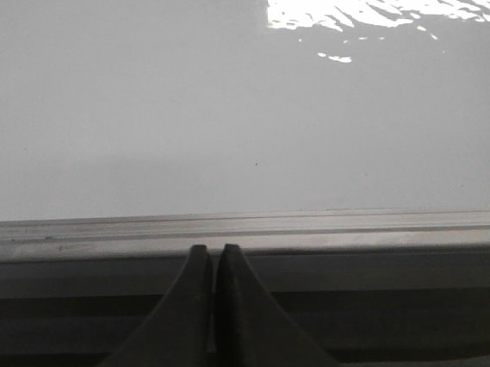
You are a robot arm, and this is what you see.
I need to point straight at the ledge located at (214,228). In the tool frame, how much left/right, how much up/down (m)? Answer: 0.001 right, 0.033 down
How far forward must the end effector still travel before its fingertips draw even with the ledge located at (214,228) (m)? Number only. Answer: 0.081
